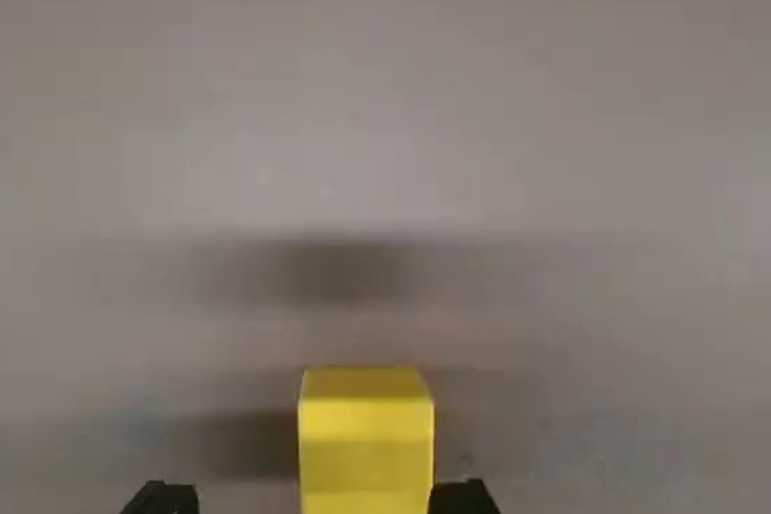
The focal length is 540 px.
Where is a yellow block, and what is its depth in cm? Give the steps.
Pixel: (367, 446)
Edges: (298, 446), (434, 446)
Apparent size = 434 − 298 = 136 px
Real size ≈ 5.0 cm
Distance = focal length × real size ÷ apparent size = 540 × 5.0 ÷ 136 = 19.9 cm
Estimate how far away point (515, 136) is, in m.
0.229
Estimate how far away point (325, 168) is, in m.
0.229
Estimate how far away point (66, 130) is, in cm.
22.2
